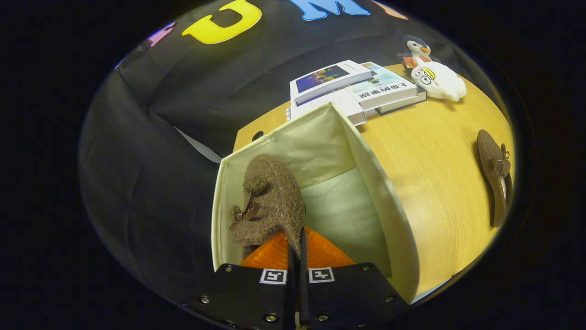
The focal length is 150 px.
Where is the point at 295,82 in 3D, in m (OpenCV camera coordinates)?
(-0.007, -0.322, 0.399)

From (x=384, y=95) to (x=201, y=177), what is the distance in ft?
2.858

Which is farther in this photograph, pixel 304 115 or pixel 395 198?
pixel 304 115

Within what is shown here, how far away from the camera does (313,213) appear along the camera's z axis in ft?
0.912

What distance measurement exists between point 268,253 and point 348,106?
0.314m

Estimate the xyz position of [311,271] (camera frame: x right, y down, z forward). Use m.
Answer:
(0.008, 0.063, 0.065)

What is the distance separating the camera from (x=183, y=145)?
0.637 meters

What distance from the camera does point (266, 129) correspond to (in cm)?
54.4

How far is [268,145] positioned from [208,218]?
69.8cm

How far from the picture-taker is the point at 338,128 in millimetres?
183

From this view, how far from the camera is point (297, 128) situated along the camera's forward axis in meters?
0.182

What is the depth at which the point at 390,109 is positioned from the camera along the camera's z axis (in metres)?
0.277

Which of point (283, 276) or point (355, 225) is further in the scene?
point (355, 225)

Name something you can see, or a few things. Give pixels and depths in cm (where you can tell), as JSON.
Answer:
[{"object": "brown fuzzy shoe", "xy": [270, 197], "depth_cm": 13.7}, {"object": "open cream fabric storage box", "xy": [366, 151]}, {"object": "table", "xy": [435, 151]}]

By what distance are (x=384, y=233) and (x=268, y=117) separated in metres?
0.606

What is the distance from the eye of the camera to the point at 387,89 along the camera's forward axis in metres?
0.242

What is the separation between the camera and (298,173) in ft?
0.863

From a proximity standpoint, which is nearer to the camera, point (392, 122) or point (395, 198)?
point (395, 198)
